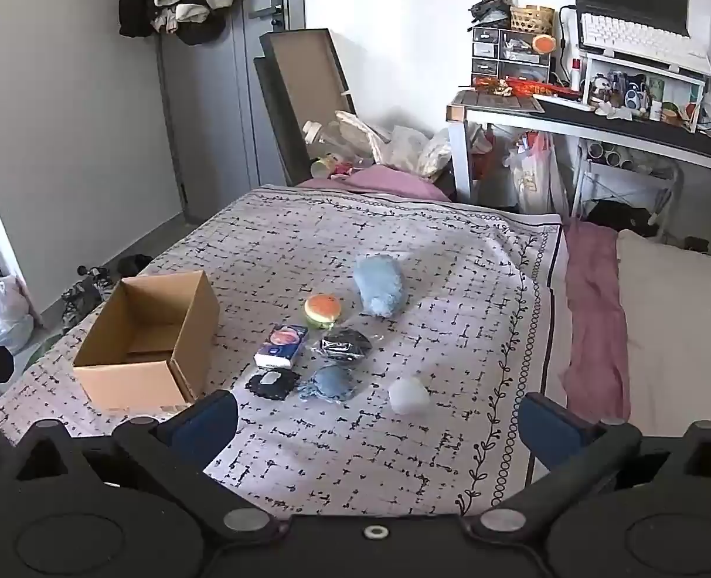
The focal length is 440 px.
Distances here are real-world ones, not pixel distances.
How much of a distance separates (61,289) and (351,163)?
4.112 feet

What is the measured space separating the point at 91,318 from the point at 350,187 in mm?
686

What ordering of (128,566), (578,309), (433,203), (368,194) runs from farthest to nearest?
(368,194)
(433,203)
(578,309)
(128,566)

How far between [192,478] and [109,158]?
6.274 ft

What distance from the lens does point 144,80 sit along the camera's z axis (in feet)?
5.313

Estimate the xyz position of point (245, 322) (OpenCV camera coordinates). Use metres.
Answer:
(-0.172, 0.052, 0.672)

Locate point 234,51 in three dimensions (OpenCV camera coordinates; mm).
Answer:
(-490, -935, 1504)

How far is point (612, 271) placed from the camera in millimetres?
663

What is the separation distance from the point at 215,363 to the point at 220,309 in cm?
13.7

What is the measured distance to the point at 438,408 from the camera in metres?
0.496

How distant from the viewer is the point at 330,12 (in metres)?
1.282

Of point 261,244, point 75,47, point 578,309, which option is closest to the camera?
point 578,309

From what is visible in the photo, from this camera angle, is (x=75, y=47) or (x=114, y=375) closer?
(x=114, y=375)

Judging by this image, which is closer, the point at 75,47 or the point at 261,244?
the point at 261,244

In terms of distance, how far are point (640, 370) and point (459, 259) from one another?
369 mm

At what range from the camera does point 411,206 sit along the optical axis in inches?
37.48

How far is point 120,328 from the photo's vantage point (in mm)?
607

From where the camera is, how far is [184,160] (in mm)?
1911

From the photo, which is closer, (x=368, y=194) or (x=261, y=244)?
(x=261, y=244)

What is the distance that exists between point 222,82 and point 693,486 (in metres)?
1.886

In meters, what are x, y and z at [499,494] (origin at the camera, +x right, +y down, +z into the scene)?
(0.144, 0.210, 0.392)

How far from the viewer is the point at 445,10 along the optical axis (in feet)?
3.710

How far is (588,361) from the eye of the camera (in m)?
0.519
